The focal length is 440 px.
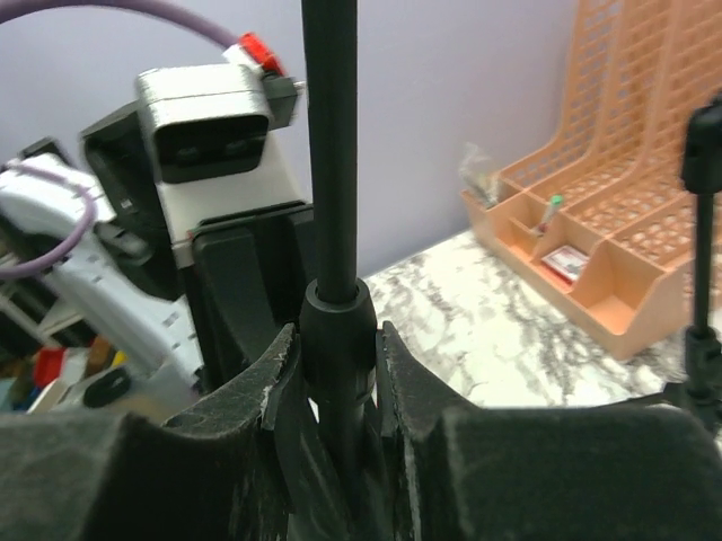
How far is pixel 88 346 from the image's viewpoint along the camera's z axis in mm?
2299

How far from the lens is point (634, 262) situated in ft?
1.499

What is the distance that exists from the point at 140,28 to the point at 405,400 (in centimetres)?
64.8

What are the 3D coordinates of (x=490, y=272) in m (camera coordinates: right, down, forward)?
(0.186, -0.002, 0.654)

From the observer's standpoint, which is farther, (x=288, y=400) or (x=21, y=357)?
(x=21, y=357)

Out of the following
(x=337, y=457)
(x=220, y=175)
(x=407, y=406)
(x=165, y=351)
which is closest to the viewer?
(x=407, y=406)

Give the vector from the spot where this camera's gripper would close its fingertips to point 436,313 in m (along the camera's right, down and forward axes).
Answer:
(0.108, 0.038, 0.483)

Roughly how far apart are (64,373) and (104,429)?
8.278 feet

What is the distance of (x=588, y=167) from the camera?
63.0 cm

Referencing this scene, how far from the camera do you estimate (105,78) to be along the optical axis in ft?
1.880

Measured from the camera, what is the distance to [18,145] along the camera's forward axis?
0.592 meters

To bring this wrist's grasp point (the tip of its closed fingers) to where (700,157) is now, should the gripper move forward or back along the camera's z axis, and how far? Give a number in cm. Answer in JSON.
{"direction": "forward", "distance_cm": 5.9}

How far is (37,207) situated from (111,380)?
0.517 metres

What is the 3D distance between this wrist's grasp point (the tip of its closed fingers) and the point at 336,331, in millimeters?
32

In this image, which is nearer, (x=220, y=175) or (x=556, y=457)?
(x=556, y=457)

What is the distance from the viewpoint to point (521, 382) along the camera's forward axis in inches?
19.37

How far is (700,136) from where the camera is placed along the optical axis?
204 millimetres

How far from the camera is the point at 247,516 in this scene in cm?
6.7

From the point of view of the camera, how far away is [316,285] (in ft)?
0.406

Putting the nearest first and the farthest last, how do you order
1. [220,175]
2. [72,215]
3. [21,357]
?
[220,175] → [72,215] → [21,357]

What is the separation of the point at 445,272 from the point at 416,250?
0.133 metres

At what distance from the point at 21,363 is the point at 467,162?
101.50 inches

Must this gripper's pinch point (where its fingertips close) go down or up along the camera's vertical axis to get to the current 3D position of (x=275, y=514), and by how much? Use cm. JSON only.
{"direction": "down", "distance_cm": 2.6}

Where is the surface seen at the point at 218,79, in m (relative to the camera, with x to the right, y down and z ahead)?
(-0.050, -0.067, 0.151)

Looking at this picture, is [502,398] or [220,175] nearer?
[220,175]

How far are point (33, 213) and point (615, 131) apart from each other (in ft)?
2.301

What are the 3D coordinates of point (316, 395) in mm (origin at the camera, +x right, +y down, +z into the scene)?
(-14, 36, 131)
